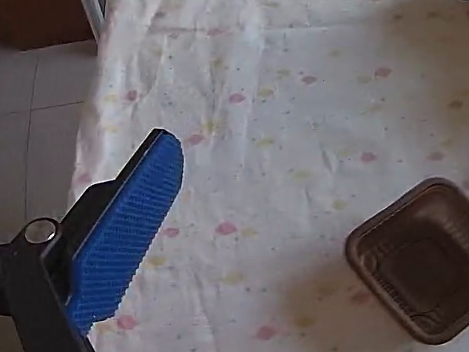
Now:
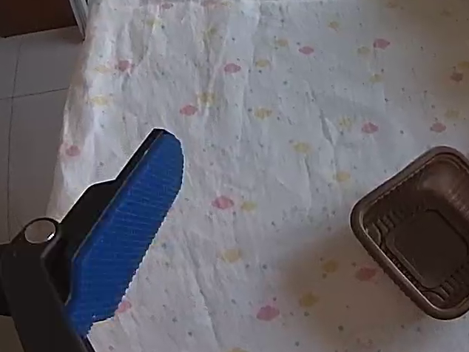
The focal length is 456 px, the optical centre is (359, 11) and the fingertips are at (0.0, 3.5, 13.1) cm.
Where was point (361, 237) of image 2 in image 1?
[354, 265]
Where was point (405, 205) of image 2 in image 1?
[397, 234]
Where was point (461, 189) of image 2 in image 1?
[455, 219]
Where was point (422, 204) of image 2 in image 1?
[416, 233]
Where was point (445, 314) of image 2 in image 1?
[433, 340]
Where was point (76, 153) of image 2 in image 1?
[88, 180]
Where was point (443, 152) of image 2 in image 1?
[437, 183]
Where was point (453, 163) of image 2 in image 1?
[447, 193]
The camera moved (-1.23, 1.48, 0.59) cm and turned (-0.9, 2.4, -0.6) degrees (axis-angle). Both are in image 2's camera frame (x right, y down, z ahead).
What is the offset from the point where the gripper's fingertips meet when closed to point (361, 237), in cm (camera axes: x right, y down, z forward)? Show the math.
Same point in image 1: (354, 265)
Lens distortion: noticeable, but triangulation still works here
Corrected for the turn = (354, 265) rotated by (0.9, -2.4, 0.6) degrees = (332, 256)
Parallax in x = 332 - 361 = -29 px
Pixels from centre = 332 - 359 = -27 px
Depth = (focal length * move right - pixels from centre * move ahead) / parallax = (456 * (-1.23) - (-27) * 0.59) / (-29) = (-560.88 - (-15.93)) / (-29) = -544.95 / (-29) = 18.8 cm
Right of the camera: about 0.1 cm
Down from the camera: about 10.2 cm
From the fingertips = (right, down, depth) - fingertips = (0.1, 10.2, 18.8) - (0.0, 3.5, 13.1) = (0.1, 6.7, 5.7) cm
Between the fingers? no
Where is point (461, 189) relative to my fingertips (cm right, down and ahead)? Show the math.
Same point in image 1: (455, 219)
Lens distortion: noticeable, but triangulation still works here
Corrected for the turn = (455, 219) rotated by (0.9, -2.4, 0.6) degrees = (433, 210)
Parallax in x = 433 - 461 = -28 px
Pixels from centre = 433 - 359 = 74 px
Depth = (focal length * move right - pixels from centre * move ahead) / parallax = (456 * (-1.23) - 74 * 0.59) / (-28) = (-560.88 - 43.66) / (-28) = -604.54 / (-28) = 21.6 cm
Right of the camera: about 5.2 cm
Down from the camera: about 9.1 cm
From the fingertips = (right, down, depth) - fingertips = (5.2, 9.1, 21.6) - (0.0, 3.5, 13.1) = (5.2, 5.6, 8.5) cm
Between the fingers? no
